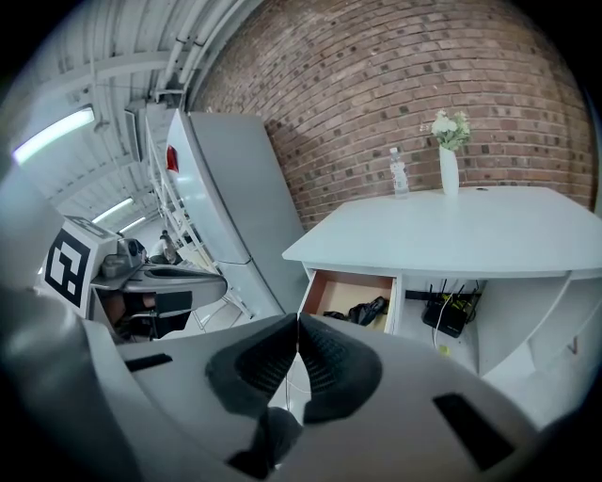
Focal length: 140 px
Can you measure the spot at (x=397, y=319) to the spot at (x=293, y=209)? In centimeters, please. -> Estimated: 85.1cm.
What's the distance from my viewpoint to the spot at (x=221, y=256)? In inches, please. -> The camera is 32.4in from the spot at (x=221, y=256).
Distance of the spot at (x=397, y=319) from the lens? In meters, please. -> About 0.356m from the camera.
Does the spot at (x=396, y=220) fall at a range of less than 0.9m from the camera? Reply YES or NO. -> YES.
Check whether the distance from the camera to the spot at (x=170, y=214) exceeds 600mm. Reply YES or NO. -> YES.
